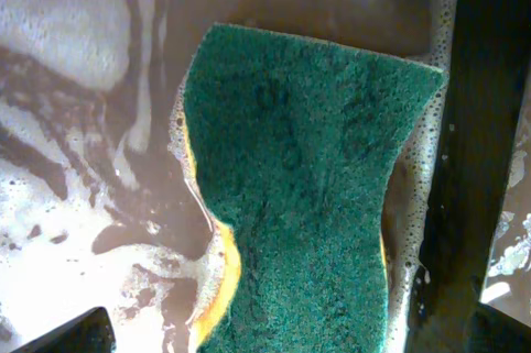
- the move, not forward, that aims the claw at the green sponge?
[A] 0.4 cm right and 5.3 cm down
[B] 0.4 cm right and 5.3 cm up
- [B]
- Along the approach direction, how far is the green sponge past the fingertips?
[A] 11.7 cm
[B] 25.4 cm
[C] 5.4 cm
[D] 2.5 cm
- [D]
